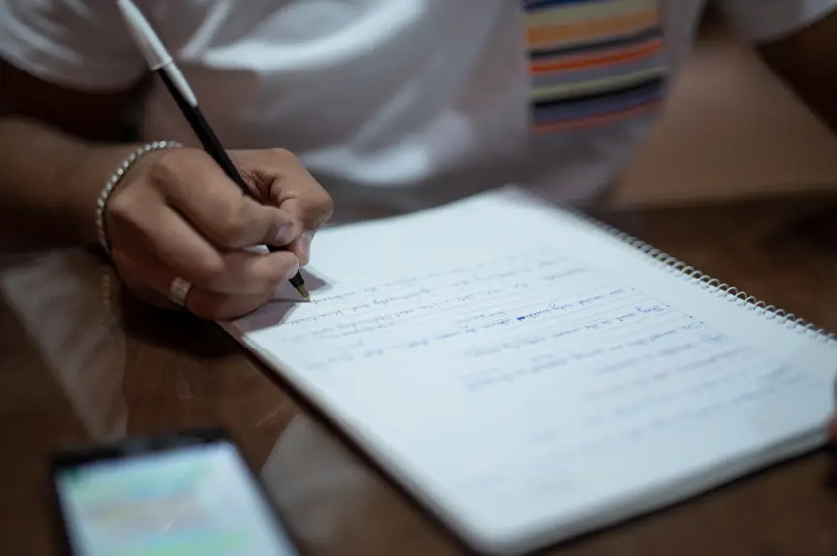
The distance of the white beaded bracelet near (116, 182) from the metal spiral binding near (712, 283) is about 31 cm.
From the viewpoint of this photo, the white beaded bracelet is 66 cm away.
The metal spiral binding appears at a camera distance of 64 cm.
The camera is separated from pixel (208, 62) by 76 cm.
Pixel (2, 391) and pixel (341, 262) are 18 cm apart.
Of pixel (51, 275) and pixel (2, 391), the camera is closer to pixel (2, 391).
